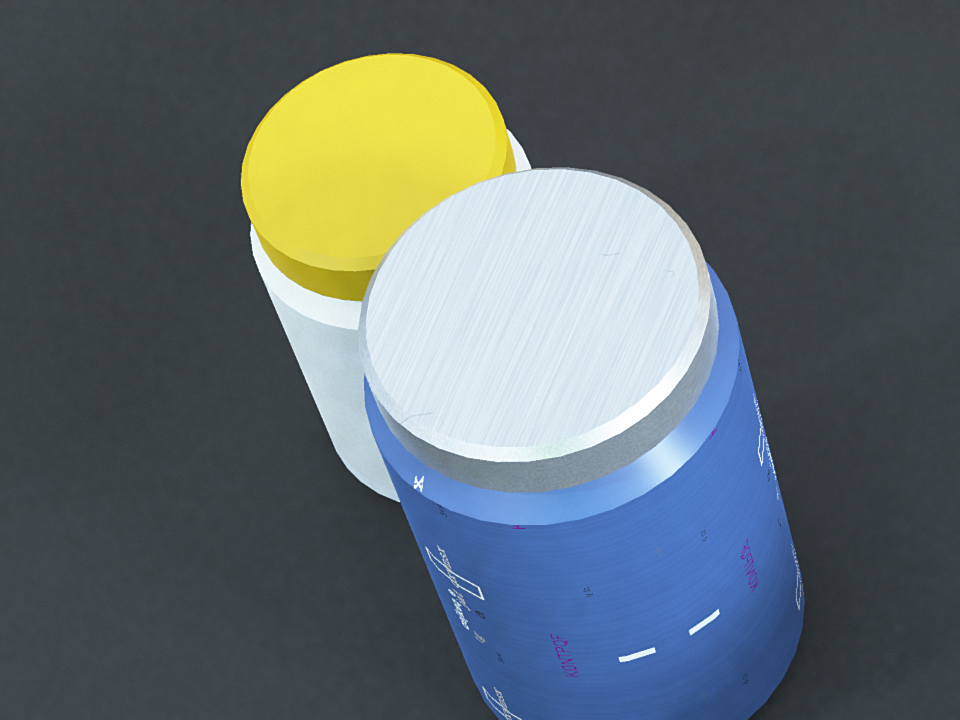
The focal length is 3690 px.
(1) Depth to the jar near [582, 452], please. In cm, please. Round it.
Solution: Roughly 70 cm from the viewpoint.
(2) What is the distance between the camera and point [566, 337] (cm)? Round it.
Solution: Point [566, 337] sits about 71 cm away.
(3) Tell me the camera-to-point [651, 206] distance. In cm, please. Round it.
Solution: Maybe 72 cm.
